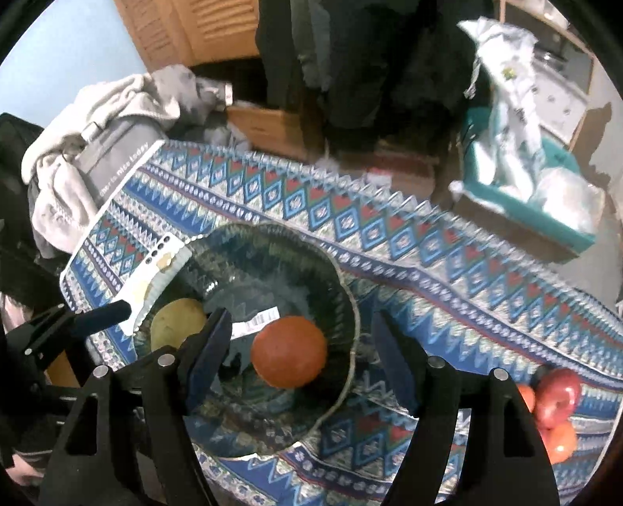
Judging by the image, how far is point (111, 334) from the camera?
0.818 feet

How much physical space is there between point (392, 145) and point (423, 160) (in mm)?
128

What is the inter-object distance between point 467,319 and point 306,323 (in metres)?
0.169

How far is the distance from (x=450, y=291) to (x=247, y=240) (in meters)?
0.248

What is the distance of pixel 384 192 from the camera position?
11.30 inches

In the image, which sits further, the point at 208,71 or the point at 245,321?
the point at 208,71

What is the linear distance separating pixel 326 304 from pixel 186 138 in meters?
0.731

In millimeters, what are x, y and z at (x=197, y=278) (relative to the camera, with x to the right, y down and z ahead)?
(-151, 34, 296)

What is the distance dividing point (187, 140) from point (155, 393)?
0.811m

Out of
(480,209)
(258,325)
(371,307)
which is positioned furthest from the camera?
(480,209)

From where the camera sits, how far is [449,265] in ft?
0.744

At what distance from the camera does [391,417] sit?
17.4cm

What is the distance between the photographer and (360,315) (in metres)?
0.232

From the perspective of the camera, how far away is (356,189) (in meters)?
0.294

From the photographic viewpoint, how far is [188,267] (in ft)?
0.980

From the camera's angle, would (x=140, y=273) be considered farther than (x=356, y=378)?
Yes

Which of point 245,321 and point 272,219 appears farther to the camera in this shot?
point 272,219

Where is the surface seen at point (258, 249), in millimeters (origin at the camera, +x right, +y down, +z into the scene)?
(-67, -4, 299)

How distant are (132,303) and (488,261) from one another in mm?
464

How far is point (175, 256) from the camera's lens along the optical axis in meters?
0.304

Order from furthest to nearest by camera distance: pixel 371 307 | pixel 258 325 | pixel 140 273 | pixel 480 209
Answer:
pixel 480 209 > pixel 140 273 > pixel 258 325 > pixel 371 307

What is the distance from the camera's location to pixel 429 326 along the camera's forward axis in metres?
0.207

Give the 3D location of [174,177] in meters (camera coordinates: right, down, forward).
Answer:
(-0.241, -0.134, 0.366)
